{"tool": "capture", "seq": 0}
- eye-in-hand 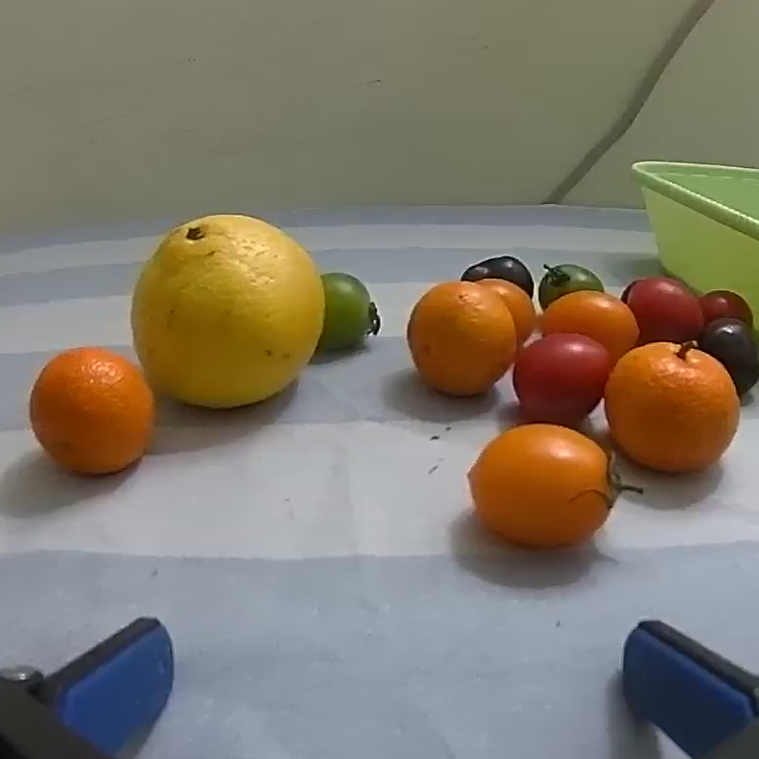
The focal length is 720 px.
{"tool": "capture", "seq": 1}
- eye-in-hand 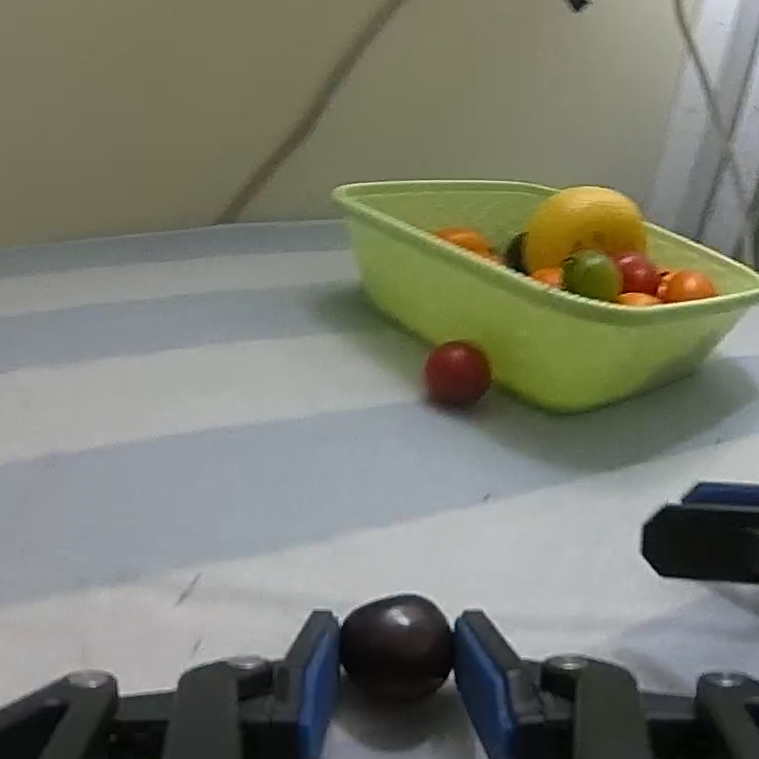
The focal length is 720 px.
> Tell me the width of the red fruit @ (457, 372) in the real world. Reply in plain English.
Around 2.6 cm across.
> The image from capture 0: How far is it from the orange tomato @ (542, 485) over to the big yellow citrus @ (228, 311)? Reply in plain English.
Looks like 10.8 cm.
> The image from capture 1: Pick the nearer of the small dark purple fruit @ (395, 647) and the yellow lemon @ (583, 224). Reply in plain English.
It looks like the small dark purple fruit is nearer.
